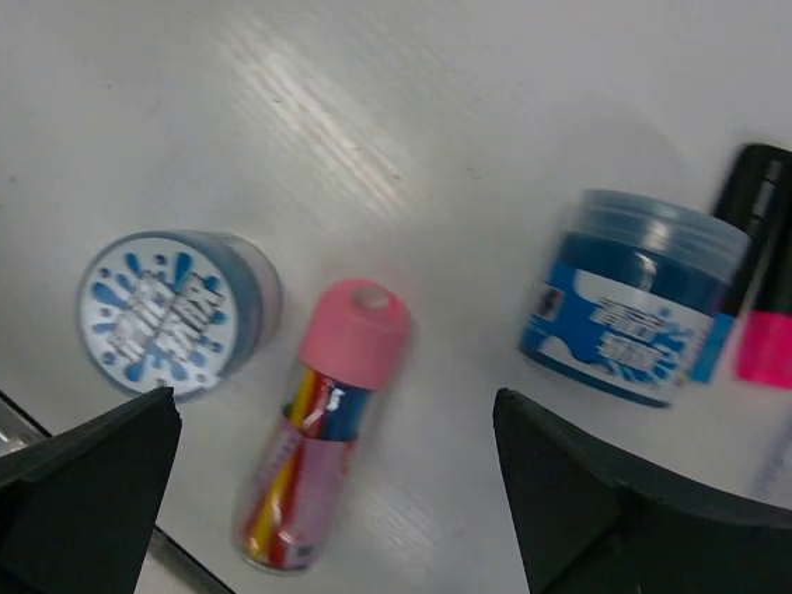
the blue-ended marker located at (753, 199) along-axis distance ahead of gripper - 11.2 cm
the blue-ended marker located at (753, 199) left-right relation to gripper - right
